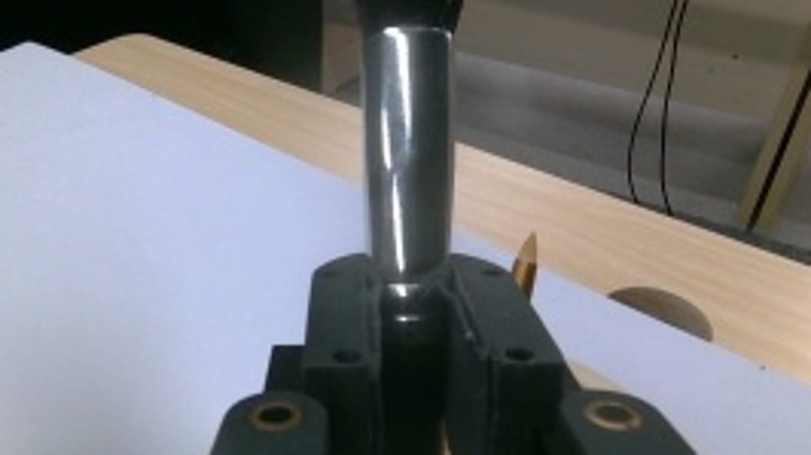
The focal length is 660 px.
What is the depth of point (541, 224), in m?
0.358
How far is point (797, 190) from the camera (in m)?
1.337
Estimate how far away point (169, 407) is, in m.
0.254
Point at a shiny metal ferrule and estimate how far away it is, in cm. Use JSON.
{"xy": [407, 50], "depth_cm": 8.0}
